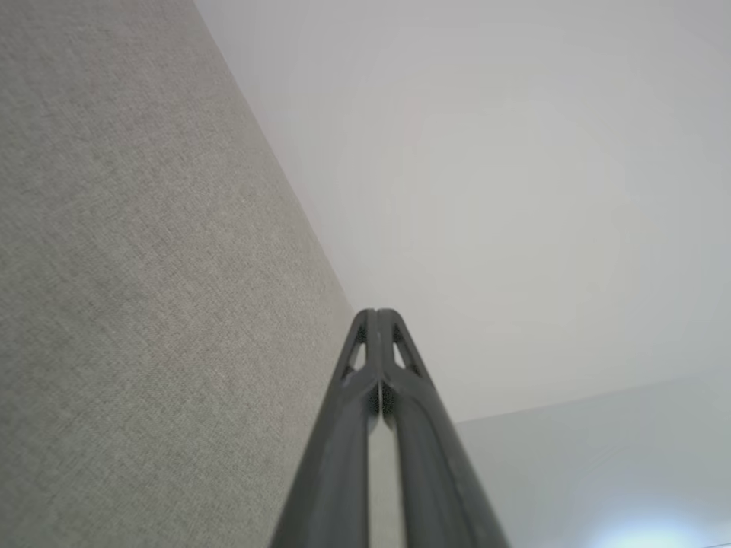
From the camera's viewpoint, the farther of the point at [317, 41] and the point at [158, 122] is the point at [317, 41].
The range from the camera to the point at [111, 232] is 188 millimeters.
The front-to-back separation from the point at [164, 142] back to the point at [699, 284] is 336 millimeters.
The point at [120, 149] is at a depth of 207 millimeters.
The segment joining the point at [317, 41] and the point at [699, 284] has a length of 689 millimeters.
In camera coordinates, the point at [323, 30] has a depth of 483 millimeters.
